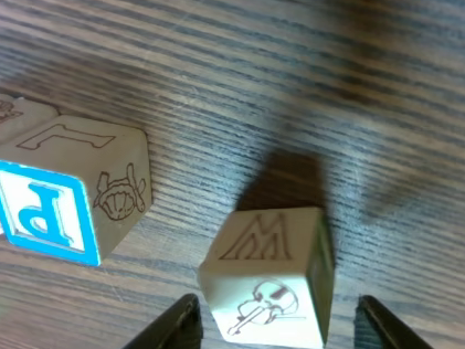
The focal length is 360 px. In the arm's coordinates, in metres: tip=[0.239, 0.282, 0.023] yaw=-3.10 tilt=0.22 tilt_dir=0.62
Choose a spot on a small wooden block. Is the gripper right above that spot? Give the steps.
Small wooden block: pixel (265, 271)
Where the gripper would land: (275, 314)
Error right in the picture ≈ -0.003 m
Error up in the picture ≈ 0.014 m
Picture right, in the arm's axes = (cos(yaw), sin(yaw)) = (cos(-3.10), sin(-3.10)) = (-0.999, -0.042)
Picture up, in the arm's axes = (-sin(yaw), cos(yaw)) = (0.042, -0.999)
Move = error right × picture right + error up × picture up = -0.003 × (-0.999, -0.042) + 0.014 × (0.042, -0.999) = (0.004, -0.014) m
New position = tip + move = (0.239, 0.282) + (0.004, -0.014) = (0.243, 0.268) m
Length of the move = √(0.004² + (-0.014)²) = 0.015 m
Lined up (within 0.02 m)? 0.015 < 0.02, so yes
